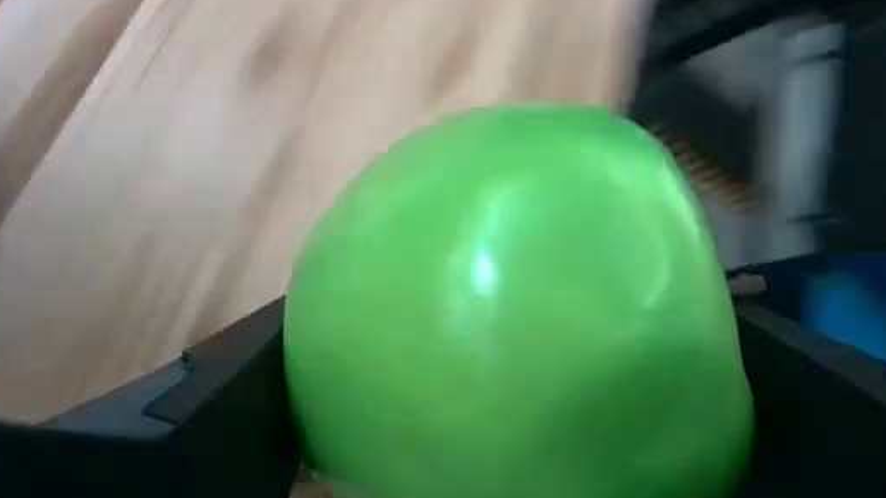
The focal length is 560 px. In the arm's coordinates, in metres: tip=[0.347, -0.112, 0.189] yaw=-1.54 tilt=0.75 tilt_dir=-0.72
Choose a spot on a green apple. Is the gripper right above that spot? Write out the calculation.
Green apple: pixel (514, 309)
Where the gripper would land: (525, 316)
Gap right in the picture ≈ -0.022 m
Gap up in the picture ≈ 0.002 m
Picture right, in the arm's axes = (cos(yaw), sin(yaw)) = (cos(-1.54), sin(-1.54)) = (0.031, -1.000)
Picture up, in the arm's axes = (-sin(yaw), cos(yaw)) = (1.000, 0.031)
Move = gap right * picture right + gap up * picture up = -0.022 * (0.031, -1.000) + 0.002 * (1.000, 0.031) = (0.001, 0.022) m
New position = tip + move = (0.347, -0.112) + (0.001, 0.022) = (0.348, -0.090) m
Distance to move = sqrt(0.001^2 + 0.022^2) = 0.022 m
Lined up (within 0.02 m)? 0.022 >= 0.02, so no
